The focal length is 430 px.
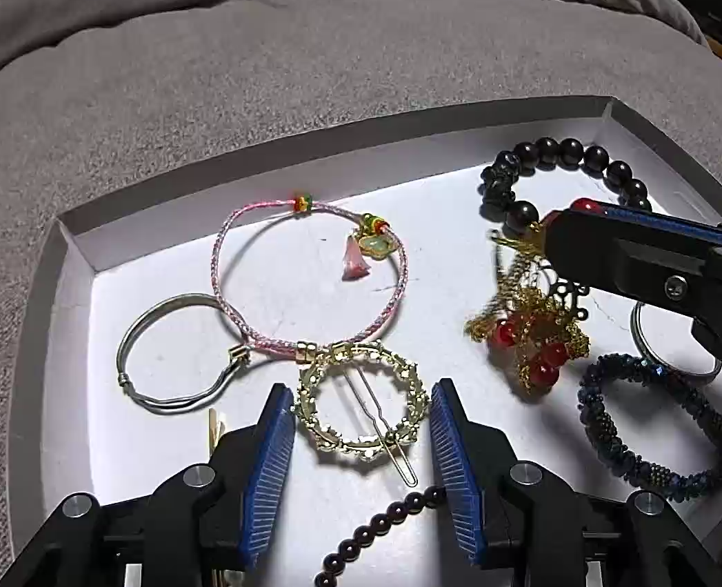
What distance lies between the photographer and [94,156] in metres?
0.219

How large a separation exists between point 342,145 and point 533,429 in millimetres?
131

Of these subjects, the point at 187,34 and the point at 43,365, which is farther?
the point at 187,34

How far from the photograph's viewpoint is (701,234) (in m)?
0.074

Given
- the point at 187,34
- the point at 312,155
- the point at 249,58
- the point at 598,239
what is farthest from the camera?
the point at 187,34

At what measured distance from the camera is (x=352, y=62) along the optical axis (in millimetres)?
292

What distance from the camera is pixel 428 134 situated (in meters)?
0.179

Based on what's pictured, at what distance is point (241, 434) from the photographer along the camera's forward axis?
0.313ft

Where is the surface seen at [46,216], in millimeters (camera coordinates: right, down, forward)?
(-174, -42, 185)

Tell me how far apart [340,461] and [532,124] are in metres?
0.181

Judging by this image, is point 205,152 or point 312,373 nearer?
point 312,373

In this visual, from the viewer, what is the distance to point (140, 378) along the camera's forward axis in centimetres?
13.2

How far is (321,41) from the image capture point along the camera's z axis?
0.325 m

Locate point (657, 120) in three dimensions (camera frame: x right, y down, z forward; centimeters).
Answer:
(23.7, -13.8, 25.8)

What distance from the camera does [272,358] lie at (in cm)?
13.8

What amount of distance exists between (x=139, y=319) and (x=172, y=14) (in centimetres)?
48.1

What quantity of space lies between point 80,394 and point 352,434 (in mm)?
97
